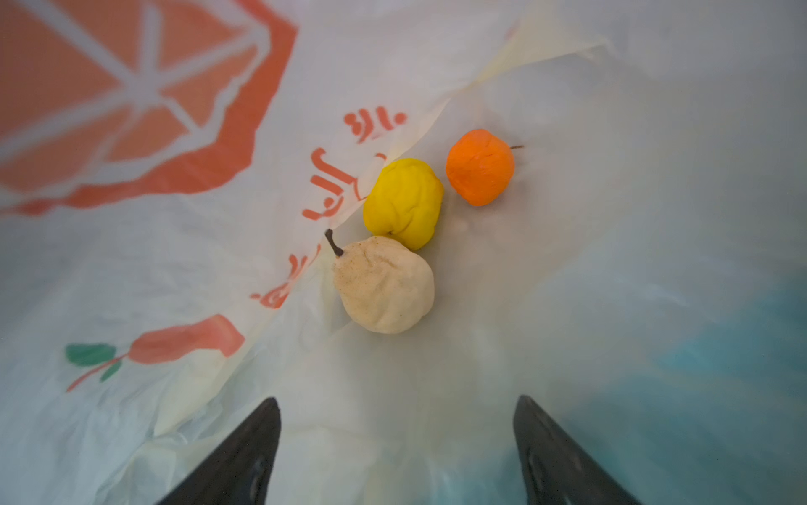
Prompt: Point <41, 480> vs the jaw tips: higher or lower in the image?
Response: lower

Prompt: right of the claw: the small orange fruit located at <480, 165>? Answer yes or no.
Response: yes

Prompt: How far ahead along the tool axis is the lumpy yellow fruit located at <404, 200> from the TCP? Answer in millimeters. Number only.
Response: 150

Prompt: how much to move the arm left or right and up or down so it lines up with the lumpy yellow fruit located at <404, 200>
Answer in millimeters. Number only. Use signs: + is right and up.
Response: (8, 21)

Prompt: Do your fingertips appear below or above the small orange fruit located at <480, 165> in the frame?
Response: below

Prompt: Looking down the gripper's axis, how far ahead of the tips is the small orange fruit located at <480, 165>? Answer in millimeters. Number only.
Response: 151

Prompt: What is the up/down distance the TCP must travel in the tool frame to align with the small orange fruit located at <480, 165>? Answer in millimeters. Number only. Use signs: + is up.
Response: 46

